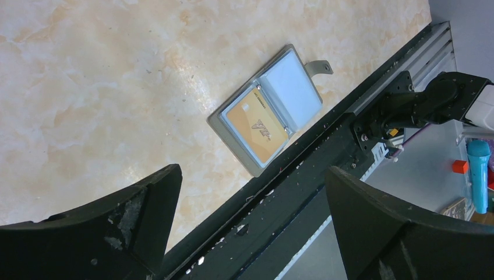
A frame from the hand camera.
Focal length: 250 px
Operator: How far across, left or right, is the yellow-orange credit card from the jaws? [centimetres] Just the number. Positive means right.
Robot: +0.2
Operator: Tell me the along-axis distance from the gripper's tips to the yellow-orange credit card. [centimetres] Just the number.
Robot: 14.3
